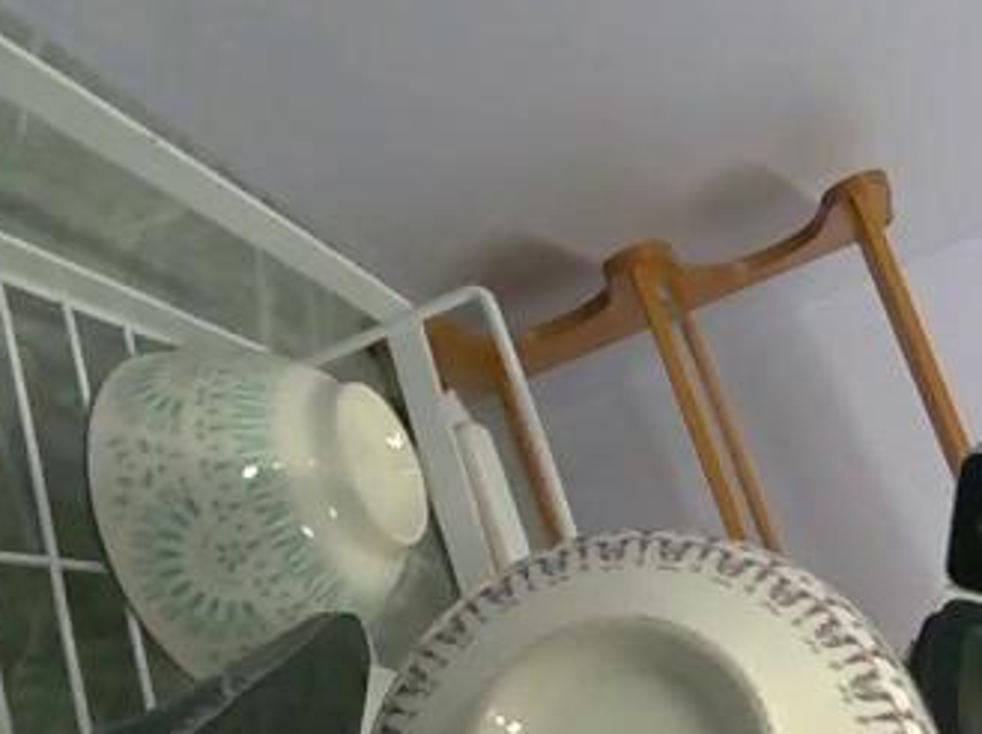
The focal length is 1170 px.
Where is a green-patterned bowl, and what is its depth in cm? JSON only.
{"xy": [255, 508], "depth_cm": 32.1}
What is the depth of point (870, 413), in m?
0.87
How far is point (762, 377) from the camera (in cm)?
90.0
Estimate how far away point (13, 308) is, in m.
0.39
